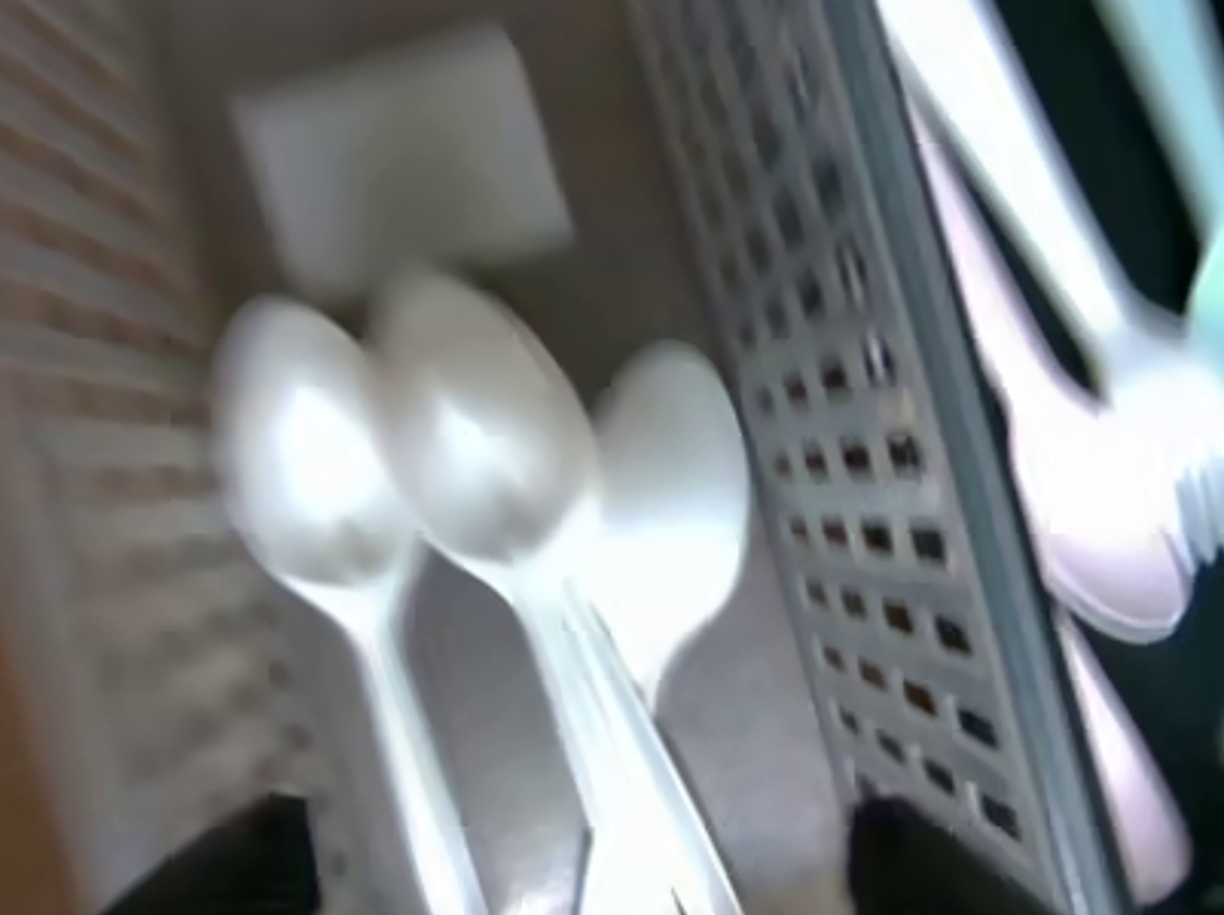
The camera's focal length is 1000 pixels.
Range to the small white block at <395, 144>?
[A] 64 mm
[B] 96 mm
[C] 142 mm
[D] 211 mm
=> [D]
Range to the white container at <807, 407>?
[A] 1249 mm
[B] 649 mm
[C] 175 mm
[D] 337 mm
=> [C]
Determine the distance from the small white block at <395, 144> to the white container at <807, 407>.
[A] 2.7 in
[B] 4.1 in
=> [B]
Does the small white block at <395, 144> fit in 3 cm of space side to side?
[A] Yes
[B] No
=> [B]
